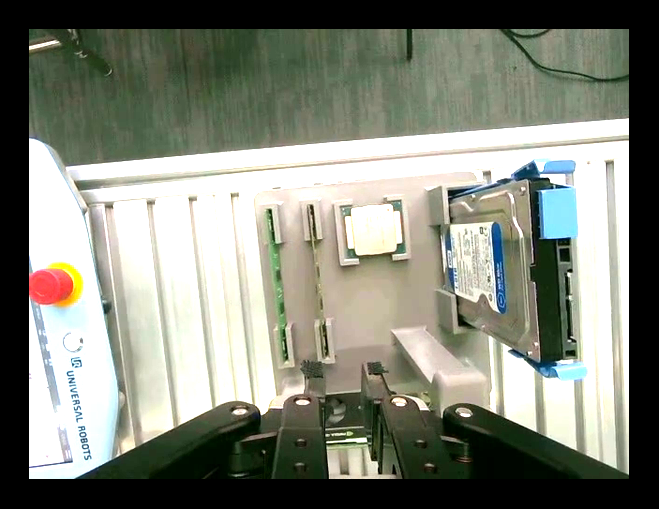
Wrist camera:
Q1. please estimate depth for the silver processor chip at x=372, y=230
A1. approximately 328 mm

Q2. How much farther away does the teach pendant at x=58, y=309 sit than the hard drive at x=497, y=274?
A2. approximately 69 mm

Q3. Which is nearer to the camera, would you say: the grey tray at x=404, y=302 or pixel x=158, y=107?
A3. the grey tray at x=404, y=302

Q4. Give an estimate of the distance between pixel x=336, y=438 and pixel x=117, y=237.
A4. approximately 265 mm

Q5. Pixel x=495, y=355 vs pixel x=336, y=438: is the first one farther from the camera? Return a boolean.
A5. true

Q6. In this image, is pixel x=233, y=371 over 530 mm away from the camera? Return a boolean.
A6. false

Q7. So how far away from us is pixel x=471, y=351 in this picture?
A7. approximately 352 mm

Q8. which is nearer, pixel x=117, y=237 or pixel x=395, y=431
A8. pixel x=395, y=431

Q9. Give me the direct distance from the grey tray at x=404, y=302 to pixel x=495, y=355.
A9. approximately 108 mm

